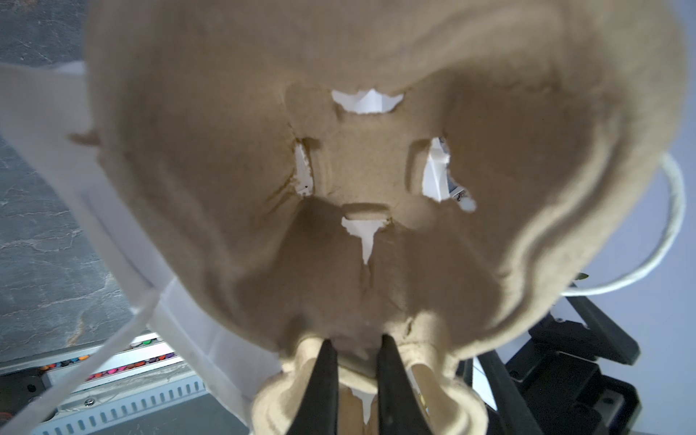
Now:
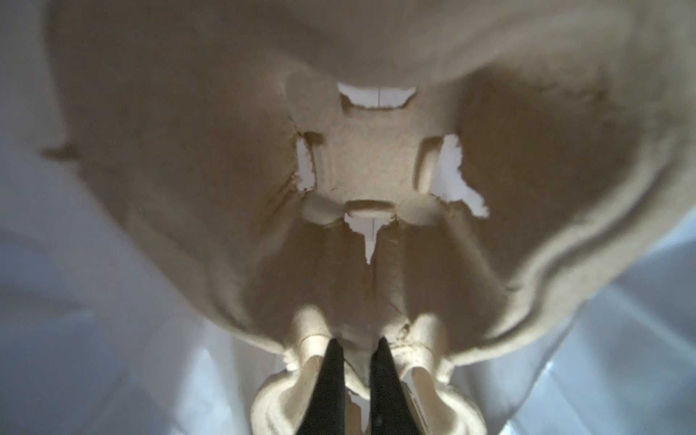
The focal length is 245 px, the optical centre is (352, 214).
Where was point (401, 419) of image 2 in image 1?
on the gripper
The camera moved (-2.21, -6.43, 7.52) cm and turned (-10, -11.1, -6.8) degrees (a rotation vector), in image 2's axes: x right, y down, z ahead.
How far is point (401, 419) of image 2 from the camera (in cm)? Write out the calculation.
Same point in image 1: it moves with the camera, so can't triangulate
Depth by eye ≈ 5.9 cm
